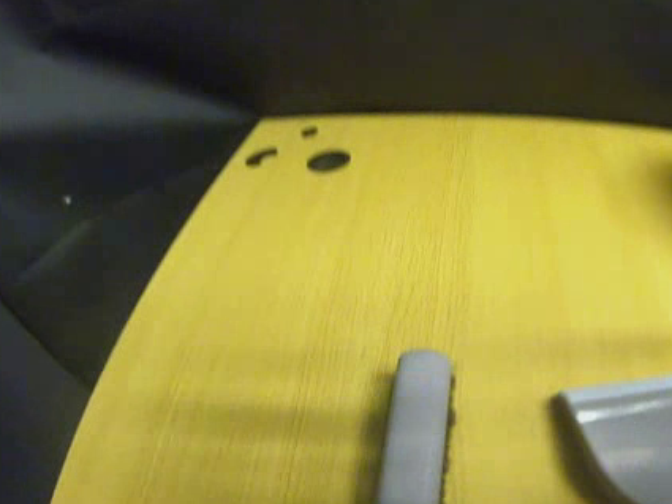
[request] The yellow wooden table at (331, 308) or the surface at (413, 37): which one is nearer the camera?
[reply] the yellow wooden table at (331, 308)
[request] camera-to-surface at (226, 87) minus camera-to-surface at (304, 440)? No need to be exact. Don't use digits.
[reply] thirty centimetres
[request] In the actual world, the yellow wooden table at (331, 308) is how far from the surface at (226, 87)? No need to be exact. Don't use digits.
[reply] thirty-eight centimetres
